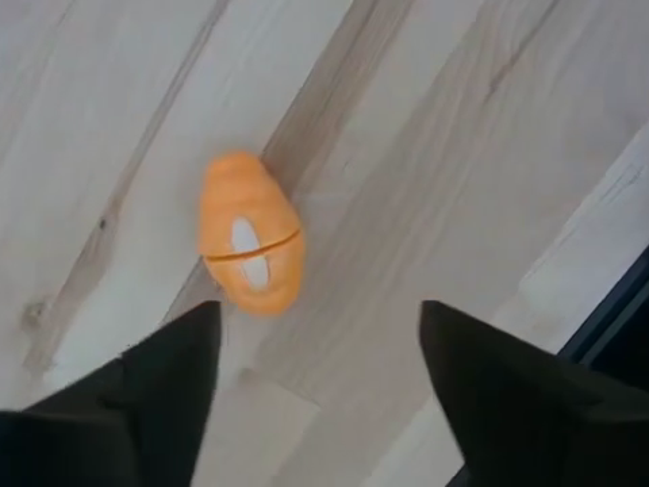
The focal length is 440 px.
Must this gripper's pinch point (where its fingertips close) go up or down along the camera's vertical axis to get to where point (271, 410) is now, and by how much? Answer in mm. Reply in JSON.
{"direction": "down", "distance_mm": 67}

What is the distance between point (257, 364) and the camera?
0.217 metres

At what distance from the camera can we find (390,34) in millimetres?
188

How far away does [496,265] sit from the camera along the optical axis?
0.222 meters

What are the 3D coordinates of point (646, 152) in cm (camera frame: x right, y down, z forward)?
(15.0, -4.3, 21.8)

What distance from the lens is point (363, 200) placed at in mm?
204

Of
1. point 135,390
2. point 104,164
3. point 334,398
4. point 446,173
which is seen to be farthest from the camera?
point 334,398

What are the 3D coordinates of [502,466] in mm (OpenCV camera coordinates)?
(31, 39, 78)

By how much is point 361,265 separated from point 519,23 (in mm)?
125

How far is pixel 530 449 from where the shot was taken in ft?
0.231

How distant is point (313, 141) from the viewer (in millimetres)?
194

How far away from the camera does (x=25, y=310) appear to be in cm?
19.2

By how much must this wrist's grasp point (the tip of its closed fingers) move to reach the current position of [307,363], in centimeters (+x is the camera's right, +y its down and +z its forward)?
(-0.9, 4.0, 11.1)

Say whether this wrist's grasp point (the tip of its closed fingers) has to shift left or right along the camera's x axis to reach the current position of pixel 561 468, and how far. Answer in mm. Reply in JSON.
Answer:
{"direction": "right", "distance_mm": 33}

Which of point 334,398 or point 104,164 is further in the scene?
point 334,398

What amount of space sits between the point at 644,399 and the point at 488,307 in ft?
0.548

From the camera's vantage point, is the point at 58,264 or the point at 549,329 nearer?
the point at 58,264

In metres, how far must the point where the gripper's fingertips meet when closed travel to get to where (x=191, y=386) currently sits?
0.039

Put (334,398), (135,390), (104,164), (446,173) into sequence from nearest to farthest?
(135,390) < (104,164) < (446,173) < (334,398)

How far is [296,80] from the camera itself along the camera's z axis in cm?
18.6

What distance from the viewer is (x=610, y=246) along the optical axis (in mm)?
228

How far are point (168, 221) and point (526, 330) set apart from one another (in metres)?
0.187

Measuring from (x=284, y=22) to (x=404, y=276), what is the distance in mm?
126

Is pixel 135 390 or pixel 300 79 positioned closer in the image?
pixel 135 390

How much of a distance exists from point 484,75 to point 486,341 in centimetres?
15.2

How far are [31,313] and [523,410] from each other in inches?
8.22

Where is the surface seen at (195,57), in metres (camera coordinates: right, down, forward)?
(-0.054, -0.077, 0.178)
